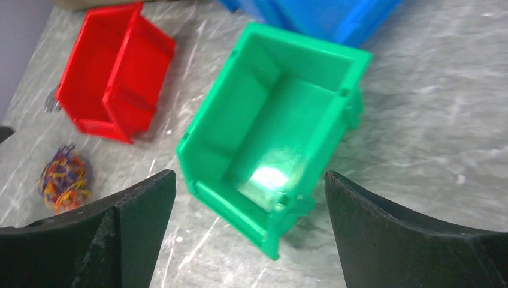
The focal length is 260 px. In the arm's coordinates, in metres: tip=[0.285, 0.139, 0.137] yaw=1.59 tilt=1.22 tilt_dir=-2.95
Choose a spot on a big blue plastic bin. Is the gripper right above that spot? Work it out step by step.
Big blue plastic bin: at (355, 15)
Where the gripper would land: (281, 187)
Offset right in the image ≈ 0.067 m
Offset up in the image ≈ 0.147 m
Image right, in the arm's axes = (cos(yaw), sin(yaw)) = (cos(1.59), sin(1.59)) = (-0.019, 1.000)
Image up, in the arm's axes = (-sin(yaw), cos(yaw)) = (-1.000, -0.019)
Move = offset right × image right + offset up × image up = 0.067 × (-0.019, 1.000) + 0.147 × (-1.000, -0.019) = (-0.148, 0.064) m
New position = tip + move = (0.285, 0.139) + (-0.148, 0.064) = (0.137, 0.203) m
Length of the move = √((-0.148)² + 0.064²) = 0.161 m
Lined up (within 0.02 m)? 0.161 ≥ 0.02, so no
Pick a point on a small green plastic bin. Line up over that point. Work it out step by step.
Small green plastic bin: at (279, 111)
Where the gripper would land: (281, 187)
Offset right in the image ≈ -0.026 m
Offset up in the image ≈ 0.097 m
Image right, in the arm's axes = (cos(yaw), sin(yaw)) = (cos(1.59), sin(1.59)) = (-0.019, 1.000)
Image up, in the arm's axes = (-sin(yaw), cos(yaw)) = (-1.000, -0.019)
Move = offset right × image right + offset up × image up = -0.026 × (-0.019, 1.000) + 0.097 × (-1.000, -0.019) = (-0.097, -0.028) m
New position = tip + move = (0.285, 0.139) + (-0.097, -0.028) = (0.188, 0.111) m
Length of the move = √((-0.097)² + (-0.028)²) = 0.101 m
Lined up to begin with (within 0.02 m)? 0.101 ≥ 0.02, so no
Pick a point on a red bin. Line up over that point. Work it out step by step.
Red bin: at (106, 96)
Where the gripper would land: (281, 187)
Offset right in the image ≈ -0.217 m
Offset up in the image ≈ 0.120 m
Image right, in the arm's axes = (cos(yaw), sin(yaw)) = (cos(1.59), sin(1.59)) = (-0.019, 1.000)
Image up, in the arm's axes = (-sin(yaw), cos(yaw)) = (-1.000, -0.019)
Move = offset right × image right + offset up × image up = -0.217 × (-0.019, 1.000) + 0.120 × (-1.000, -0.019) = (-0.116, -0.219) m
New position = tip + move = (0.285, 0.139) + (-0.116, -0.219) = (0.169, -0.080) m
Length of the move = √((-0.116)² + (-0.219)²) = 0.248 m
Lined up to begin with (within 0.02 m)? 0.248 ≥ 0.02, so no
